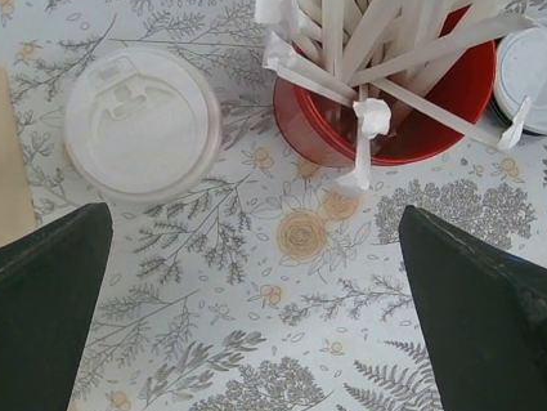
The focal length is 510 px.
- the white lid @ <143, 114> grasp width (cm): 8.6
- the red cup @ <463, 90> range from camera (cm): 27.5
